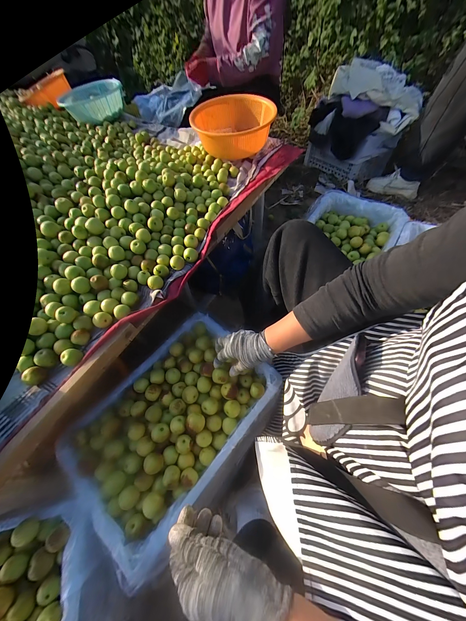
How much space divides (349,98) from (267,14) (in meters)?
0.510

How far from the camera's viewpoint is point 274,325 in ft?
1.346

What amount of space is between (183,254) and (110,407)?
1.243 feet

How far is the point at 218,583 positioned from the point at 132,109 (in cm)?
194.8

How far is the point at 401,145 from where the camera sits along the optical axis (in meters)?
1.172

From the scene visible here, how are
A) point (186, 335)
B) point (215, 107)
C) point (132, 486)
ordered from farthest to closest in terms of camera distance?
point (215, 107) > point (186, 335) > point (132, 486)

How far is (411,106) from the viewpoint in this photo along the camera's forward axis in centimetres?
105.0

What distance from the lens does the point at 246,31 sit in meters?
1.040

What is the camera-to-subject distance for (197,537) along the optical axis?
0.772 feet

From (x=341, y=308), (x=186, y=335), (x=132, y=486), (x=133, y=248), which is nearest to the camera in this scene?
(x=341, y=308)

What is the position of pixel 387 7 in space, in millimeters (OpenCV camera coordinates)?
(857, -1681, 1212)

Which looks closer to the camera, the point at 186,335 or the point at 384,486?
the point at 384,486

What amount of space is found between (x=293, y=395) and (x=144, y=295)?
377 millimetres

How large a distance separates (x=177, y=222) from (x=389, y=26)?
185.0cm

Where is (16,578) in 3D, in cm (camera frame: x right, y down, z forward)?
(-34.1, 42.2, 34.4)

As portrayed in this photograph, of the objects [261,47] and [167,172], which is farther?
[261,47]

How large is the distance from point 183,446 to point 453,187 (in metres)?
1.773

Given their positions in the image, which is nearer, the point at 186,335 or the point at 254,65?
the point at 186,335

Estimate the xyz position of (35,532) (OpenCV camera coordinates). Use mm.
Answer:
(-337, 379, 373)

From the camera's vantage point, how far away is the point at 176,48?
188.9 cm

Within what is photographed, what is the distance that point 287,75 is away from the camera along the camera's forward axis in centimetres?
179.6

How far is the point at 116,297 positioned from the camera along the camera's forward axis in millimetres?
464

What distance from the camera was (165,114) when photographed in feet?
3.604
